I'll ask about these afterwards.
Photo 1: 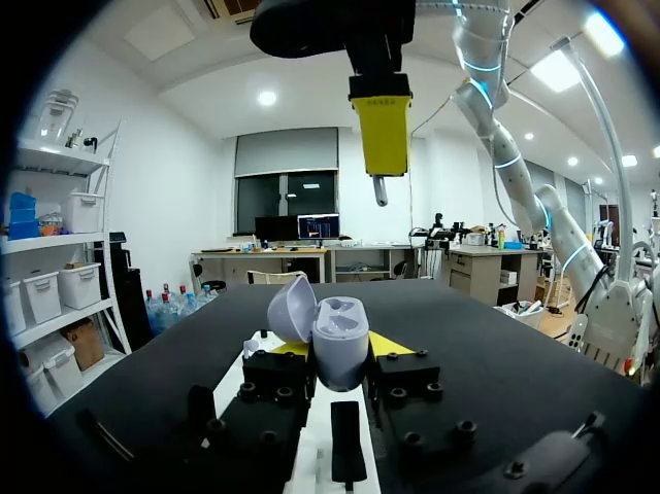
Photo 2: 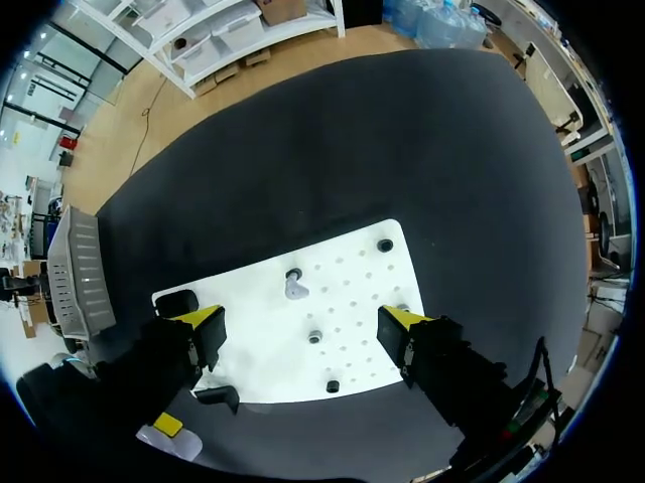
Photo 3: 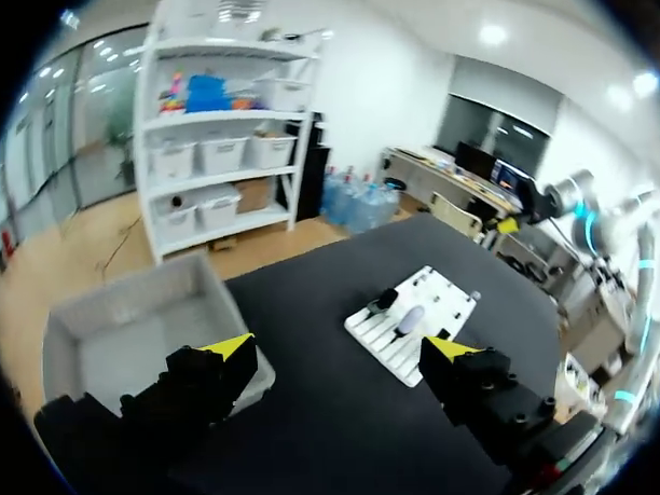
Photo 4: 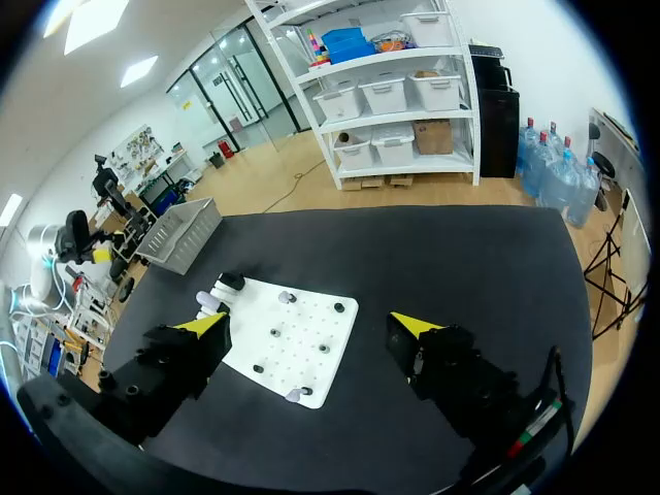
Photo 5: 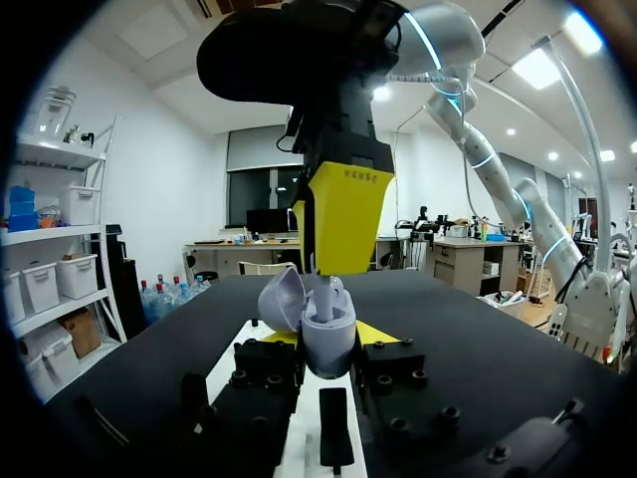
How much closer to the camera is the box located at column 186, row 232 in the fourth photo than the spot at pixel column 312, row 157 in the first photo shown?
2.35 m
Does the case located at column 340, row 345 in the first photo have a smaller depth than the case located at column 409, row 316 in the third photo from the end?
yep
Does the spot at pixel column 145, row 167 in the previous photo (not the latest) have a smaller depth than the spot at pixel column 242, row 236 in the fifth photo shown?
nope
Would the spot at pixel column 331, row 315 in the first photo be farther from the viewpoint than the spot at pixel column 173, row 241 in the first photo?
nope
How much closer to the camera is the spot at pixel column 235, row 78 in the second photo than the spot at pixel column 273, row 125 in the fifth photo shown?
1.71 m
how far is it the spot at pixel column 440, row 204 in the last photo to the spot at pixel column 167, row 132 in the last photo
3.73 m
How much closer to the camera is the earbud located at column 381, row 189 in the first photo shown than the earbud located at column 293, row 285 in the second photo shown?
0.04 m
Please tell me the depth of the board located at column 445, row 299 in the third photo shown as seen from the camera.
0.44 m
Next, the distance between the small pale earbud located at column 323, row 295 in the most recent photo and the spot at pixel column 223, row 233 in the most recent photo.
3.19 m
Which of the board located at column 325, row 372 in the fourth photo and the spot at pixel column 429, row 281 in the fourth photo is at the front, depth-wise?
the board located at column 325, row 372 in the fourth photo
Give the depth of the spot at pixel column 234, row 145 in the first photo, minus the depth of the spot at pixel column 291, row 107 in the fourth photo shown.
-0.43 m
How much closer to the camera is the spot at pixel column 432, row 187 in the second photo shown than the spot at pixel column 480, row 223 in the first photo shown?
2.51 m
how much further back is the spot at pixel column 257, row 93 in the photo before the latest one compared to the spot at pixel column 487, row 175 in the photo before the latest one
1.78 m
